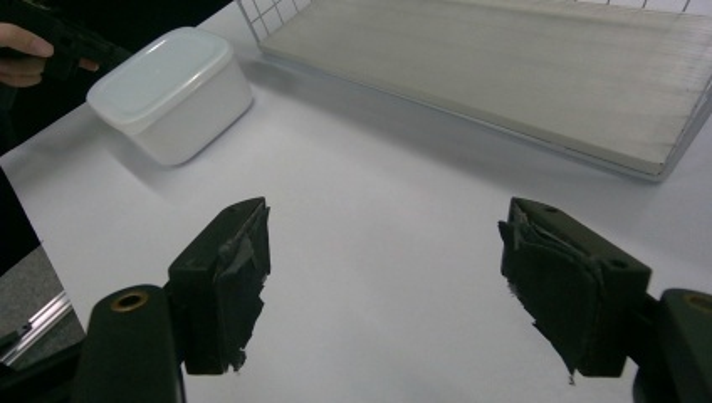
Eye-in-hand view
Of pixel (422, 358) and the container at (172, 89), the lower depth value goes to pixel (422, 358).
